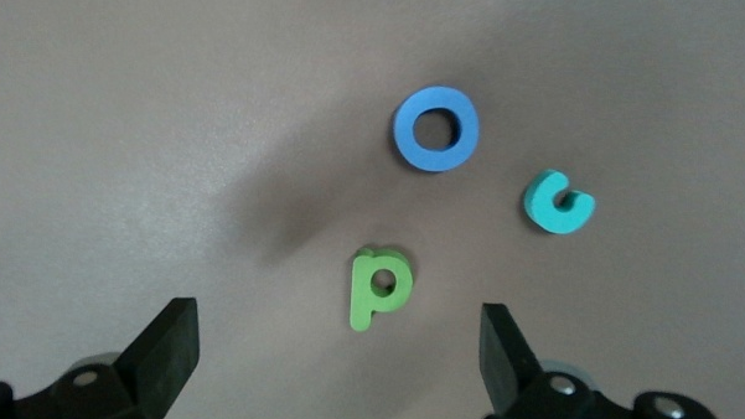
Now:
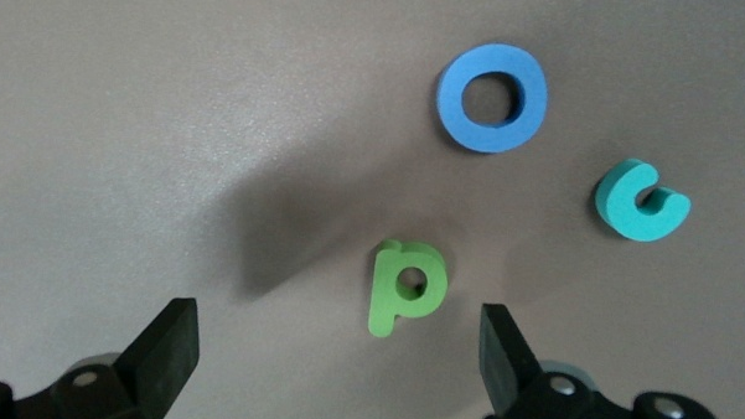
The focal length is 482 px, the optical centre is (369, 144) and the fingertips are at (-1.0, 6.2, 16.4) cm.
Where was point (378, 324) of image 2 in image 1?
[357, 320]
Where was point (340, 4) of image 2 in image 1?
[312, 61]
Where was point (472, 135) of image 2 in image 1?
[424, 159]
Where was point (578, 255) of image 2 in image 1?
[513, 250]
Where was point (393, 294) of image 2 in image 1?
[369, 293]
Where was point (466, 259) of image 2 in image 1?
[426, 260]
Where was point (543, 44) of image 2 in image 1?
[472, 84]
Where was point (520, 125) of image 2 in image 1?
[459, 148]
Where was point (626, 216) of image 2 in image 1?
[548, 214]
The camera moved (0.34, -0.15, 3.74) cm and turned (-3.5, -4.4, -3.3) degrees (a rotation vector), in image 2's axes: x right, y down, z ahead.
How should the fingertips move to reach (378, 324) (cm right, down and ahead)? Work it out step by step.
In image 1: (357, 320)
Lens distortion: small
With the camera's turn undone = (357, 320) rotated by (3.5, 4.4, 3.3) degrees = (385, 287)
Parallax in y = 287 - 324 = -37 px
Pixels from centre = 287 - 144 = 143 px
Depth = (focal length · move down - pixels from centre · move ahead) / parallax = (482 · (-0.15) - 143 · 3.74) / (-37) = (-72.3 - 534.82) / (-37) = -607.12 / (-37) = 16.4 cm
Right of the camera = (x - centre x) · depth / focal length = (378 - 369) · 16.4 / 482 = 0.3 cm
Down from the camera = (y - centre y) · depth / focal length = (324 - 144) · 16.4 / 482 = 6.1 cm
From the fingertips = (right, down, depth) - fingertips = (0.3, 6.1, 16.4) - (-1.0, 6.2, 16.4) = (1.3, -0.1, 0.0) cm
Would closing now pinch that exact spot? yes
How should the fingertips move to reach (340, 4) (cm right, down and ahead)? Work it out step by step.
In image 1: (312, 61)
Lens distortion: small
With the camera's turn undone = (312, 61) rotated by (3.5, 4.4, 3.3) degrees = (355, 29)
Parallax in y = 29 - 4 = 25 px
Pixels from centre = 29 - 144 = -115 px
Depth = (focal length · move down - pixels from centre · move ahead) / parallax = (482 · (-0.15) - (-115) · 3.74) / 25 = (-72.3 - (-430.1)) / 25 = 357.8 / 25 = 14.3 cm
Right of the camera = (x - centre x) · depth / focal length = (340 - 369) · 14.3 / 482 = -0.9 cm
Down from the camera = (y - centre y) · depth / focal length = (4 - 144) · 14.3 / 482 = -4.2 cm
From the fingertips = (right, down, depth) - fingertips = (-0.9, -4.2, 14.3) - (-1.0, 6.2, 16.4) = (0.1, -10.4, -2.1) cm
Would closing now pinch that exact spot? no
